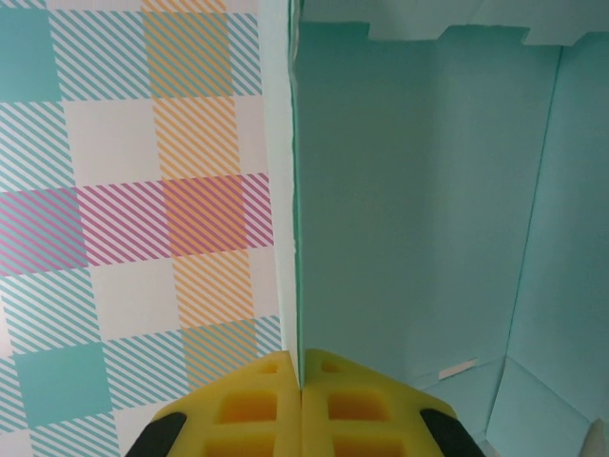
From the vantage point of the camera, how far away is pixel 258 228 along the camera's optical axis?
1.456 feet

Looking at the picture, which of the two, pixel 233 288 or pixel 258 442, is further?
pixel 233 288

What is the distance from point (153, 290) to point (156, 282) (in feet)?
0.034

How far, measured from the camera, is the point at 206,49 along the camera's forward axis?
0.404m

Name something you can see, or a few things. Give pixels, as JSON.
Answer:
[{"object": "raised box", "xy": [420, 218]}]

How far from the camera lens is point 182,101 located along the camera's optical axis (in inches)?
15.97

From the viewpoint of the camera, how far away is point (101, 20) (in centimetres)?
37.8

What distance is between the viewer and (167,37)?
1.292 ft

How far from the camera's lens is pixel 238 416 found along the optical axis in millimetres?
73

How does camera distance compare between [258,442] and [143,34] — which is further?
[143,34]

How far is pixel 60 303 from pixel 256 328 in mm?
219

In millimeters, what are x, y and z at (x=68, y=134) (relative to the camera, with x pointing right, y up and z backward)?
(-240, 99, -385)

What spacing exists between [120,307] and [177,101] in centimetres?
23.8

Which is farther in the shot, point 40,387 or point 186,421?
point 40,387

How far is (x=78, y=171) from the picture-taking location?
1.285 ft

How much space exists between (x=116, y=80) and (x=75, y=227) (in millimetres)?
161

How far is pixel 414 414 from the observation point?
0.204 ft

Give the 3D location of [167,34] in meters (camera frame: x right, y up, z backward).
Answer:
(-0.139, 0.207, -0.394)
